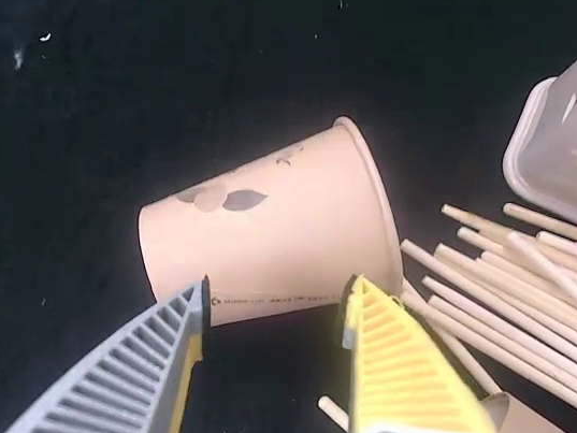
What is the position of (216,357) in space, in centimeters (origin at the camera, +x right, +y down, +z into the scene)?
(-3.2, 6.2, 21.2)

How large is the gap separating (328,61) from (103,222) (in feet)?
0.456

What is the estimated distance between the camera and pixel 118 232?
22.3 cm

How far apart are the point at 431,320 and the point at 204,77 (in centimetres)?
16.1

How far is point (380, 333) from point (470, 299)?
0.429ft

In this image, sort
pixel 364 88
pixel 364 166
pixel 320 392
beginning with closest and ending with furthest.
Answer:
pixel 364 166
pixel 320 392
pixel 364 88

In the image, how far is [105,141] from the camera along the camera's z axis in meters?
0.235

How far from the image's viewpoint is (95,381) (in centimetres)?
9.0

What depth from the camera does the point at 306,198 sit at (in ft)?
0.541

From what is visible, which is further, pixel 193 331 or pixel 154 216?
pixel 154 216

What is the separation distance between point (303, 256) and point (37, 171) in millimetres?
145

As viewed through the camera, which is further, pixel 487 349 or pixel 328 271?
pixel 487 349

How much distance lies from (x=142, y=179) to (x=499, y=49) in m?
0.195

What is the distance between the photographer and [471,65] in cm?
26.0

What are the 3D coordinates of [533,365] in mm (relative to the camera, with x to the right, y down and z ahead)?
(105, 64, 216)

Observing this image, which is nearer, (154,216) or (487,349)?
(154,216)

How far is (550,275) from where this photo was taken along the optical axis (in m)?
0.221

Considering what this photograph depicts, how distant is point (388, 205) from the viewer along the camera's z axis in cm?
16.3

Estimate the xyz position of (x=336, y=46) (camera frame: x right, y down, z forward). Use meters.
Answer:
(0.025, -0.088, 0.258)

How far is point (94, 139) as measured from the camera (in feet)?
0.772

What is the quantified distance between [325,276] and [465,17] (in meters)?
0.180

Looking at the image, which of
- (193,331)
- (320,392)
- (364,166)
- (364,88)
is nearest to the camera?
(193,331)

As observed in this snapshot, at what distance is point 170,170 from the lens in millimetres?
233
